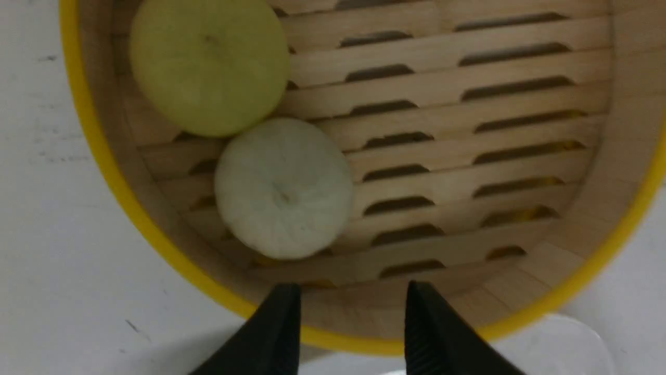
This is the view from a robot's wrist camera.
- So how far away from us is the point at (400, 352) in this picture in inches? Tell me briefly.
- It's 6.9 inches away.
- farther from camera: the point at (103, 47) or the point at (537, 247)? Tell me briefly.
- The point at (537, 247).
- what depth is the point at (166, 109) at
(Unit: inches) Tell me briefly.
- It's about 6.7 inches away.
- For this image, determine the depth of the point at (552, 50). (Unit: inches) Tell me briefly.
- Approximately 8.1 inches.
- How far does the point at (255, 245) lie from the point of view of this shot in inches? Tell me briefly.
- The depth is 7.1 inches.
- What is the distance between the camera and the point at (344, 57) in inches? Tell me briefly.
- It's roughly 7.7 inches from the lens.
- The point at (400, 352) to the point at (166, 109), how far in inches? Tell me briefly.
- I'd say 4.9 inches.
